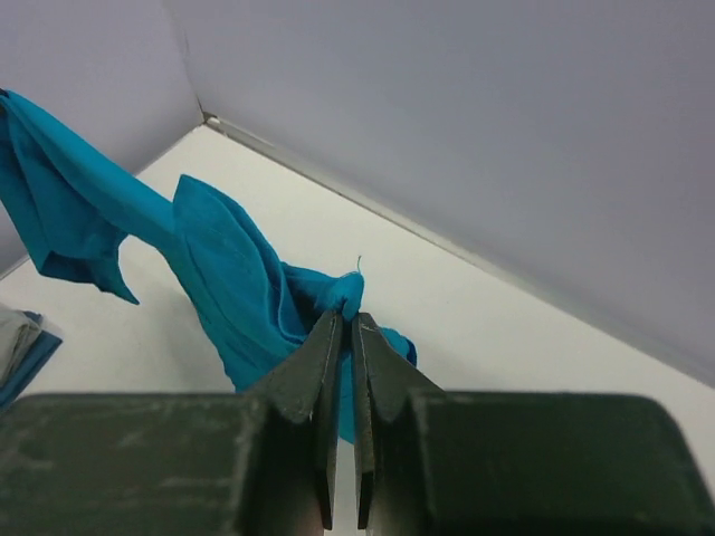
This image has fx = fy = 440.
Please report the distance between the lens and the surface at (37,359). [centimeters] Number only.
66.5

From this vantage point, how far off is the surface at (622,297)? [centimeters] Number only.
66.4

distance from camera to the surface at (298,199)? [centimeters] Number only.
85.2

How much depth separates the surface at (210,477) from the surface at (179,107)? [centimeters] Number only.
94.4

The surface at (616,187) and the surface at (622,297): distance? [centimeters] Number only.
20.8

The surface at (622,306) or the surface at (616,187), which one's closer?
surface at (616,187)

